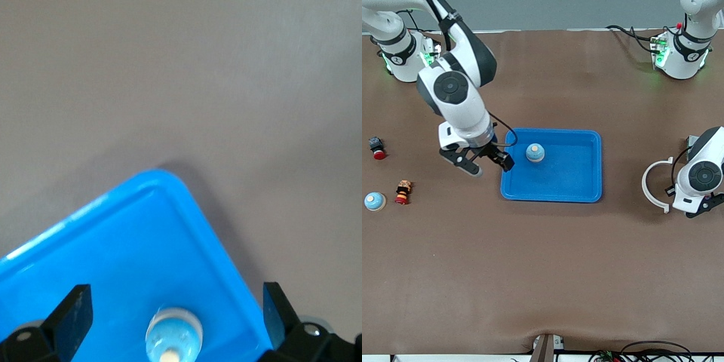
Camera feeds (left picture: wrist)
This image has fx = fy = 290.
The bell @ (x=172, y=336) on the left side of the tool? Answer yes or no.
Yes.
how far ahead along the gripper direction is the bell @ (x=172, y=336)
Ignoring sideways offset, the bell @ (x=172, y=336) is ahead of the fingertips along the gripper's pointing direction by 12.9 cm.
